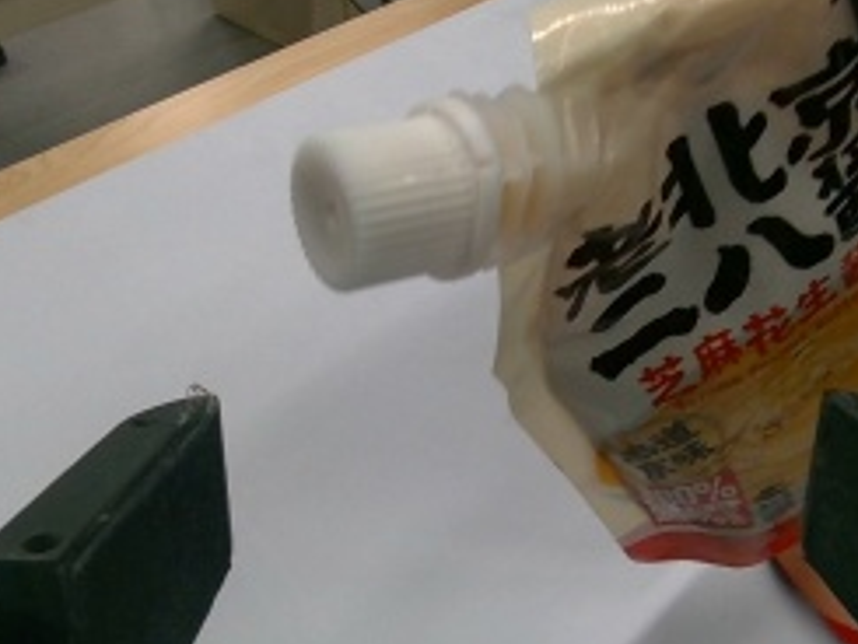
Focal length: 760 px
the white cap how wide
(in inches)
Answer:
0.6
